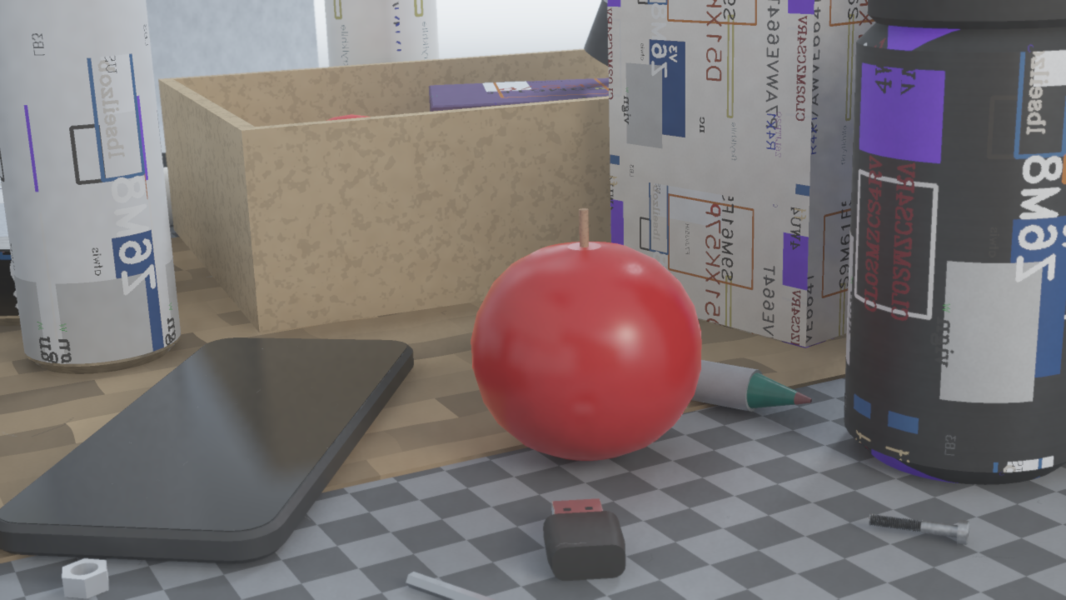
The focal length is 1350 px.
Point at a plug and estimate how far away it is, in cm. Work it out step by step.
Location: (584, 541)
Edge pixels: (545, 541), (623, 537)
Size in the image = √((623 - 545)² + (541 - 537)²) = 78 px
Actual size ≈ 1.8 cm
Depth = focal length × actual size / size in the image = 1350 × 1.8 / 78 = 31.2 cm
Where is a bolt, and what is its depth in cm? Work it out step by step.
Location: (924, 527)
Edge pixels: (869, 518), (968, 533)
Size in the image = √((968 - 869)² + (533 - 518)²) = 100 px
Actual size ≈ 2.3 cm
Depth = focal length × actual size / size in the image = 1350 × 2.3 / 100 = 31.0 cm
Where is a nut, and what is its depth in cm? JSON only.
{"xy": [85, 578], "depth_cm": 30.5}
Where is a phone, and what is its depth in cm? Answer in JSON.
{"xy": [211, 454], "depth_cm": 36.3}
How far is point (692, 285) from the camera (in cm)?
49.6
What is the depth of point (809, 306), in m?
0.458
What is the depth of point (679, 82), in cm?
48.2
